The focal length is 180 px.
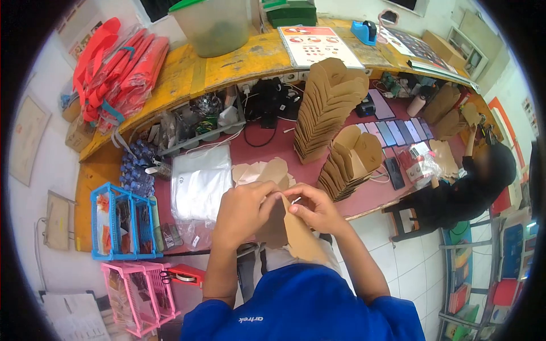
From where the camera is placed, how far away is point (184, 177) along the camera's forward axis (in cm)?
73.9

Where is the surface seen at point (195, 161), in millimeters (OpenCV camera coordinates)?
(-384, -88, 768)

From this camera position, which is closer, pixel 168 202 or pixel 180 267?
pixel 180 267

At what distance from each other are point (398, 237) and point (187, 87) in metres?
1.79

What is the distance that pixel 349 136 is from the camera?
15.92 inches

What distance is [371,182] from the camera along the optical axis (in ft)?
2.32

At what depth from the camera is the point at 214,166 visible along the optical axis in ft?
2.48

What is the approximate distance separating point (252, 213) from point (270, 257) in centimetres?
32.1

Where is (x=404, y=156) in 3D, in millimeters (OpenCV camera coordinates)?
(648, -118, 705)

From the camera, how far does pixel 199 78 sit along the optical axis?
426 millimetres

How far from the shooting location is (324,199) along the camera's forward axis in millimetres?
312

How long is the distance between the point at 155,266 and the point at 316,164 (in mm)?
871

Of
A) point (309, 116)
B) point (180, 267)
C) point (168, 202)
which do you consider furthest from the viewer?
point (168, 202)

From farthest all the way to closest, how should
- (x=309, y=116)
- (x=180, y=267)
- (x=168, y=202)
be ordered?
(x=168, y=202)
(x=180, y=267)
(x=309, y=116)

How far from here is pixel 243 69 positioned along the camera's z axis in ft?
1.39

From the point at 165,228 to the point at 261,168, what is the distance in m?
0.56

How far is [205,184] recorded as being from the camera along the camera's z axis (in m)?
0.73

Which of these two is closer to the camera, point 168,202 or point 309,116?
point 309,116

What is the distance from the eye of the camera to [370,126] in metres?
0.80

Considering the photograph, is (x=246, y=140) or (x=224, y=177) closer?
(x=224, y=177)

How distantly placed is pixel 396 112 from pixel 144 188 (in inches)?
58.02

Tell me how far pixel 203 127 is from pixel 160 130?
0.963 feet

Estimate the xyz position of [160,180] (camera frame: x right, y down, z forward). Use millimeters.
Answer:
(-610, 4, 773)
